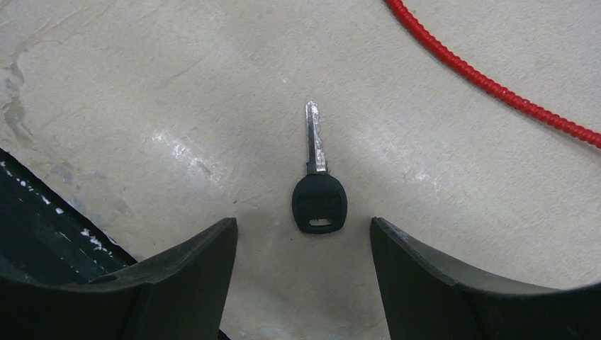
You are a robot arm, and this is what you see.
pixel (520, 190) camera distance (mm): 146
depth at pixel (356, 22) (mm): 143
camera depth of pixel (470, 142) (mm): 145
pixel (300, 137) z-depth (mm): 151
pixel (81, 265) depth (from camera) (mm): 162
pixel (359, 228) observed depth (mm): 153
